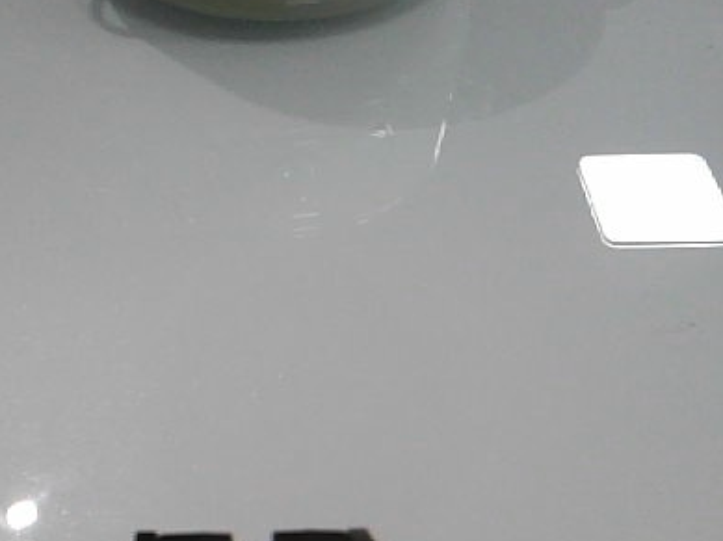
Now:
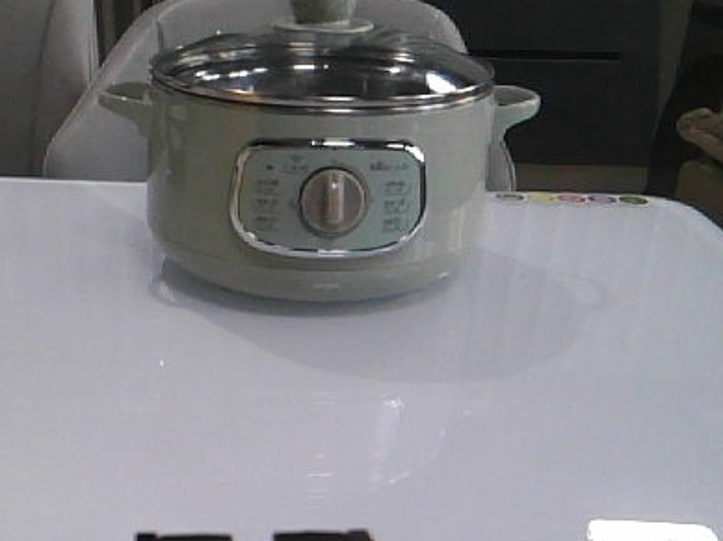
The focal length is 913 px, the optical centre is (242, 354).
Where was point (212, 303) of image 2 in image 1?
[169, 30]
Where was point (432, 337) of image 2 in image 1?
[428, 58]
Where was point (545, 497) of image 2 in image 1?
[555, 270]
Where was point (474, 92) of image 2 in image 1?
out of view
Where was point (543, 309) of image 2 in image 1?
[558, 6]
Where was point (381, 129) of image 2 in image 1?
out of view
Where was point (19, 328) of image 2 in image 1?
out of view
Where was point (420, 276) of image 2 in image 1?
out of view
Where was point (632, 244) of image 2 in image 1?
out of view
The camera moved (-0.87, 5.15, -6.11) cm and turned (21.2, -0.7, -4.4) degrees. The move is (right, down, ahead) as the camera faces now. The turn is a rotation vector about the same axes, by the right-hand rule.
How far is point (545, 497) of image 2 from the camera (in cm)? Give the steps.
In image 1: (555, 270)
Lens distortion: small
With the camera's turn undone = (555, 270) rotated by (-21.2, 0.7, 4.4) degrees = (573, 641)
Shift in y = 641 − 497 = 144 px
Pixels from centre = 641 − 354 = 287 px
Depth = (focal length × move down − pixels from centre × move ahead) / shift = (913 × 5.15 − 287 × (-6.11)) / 144 = (4701.95 − (-1753.57)) / 144 = 6455.52 / 144 = 44.8 cm
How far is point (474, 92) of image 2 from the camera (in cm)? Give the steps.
In image 1: out of view, so can't triangulate
Depth by eye ≈ 59.8 cm
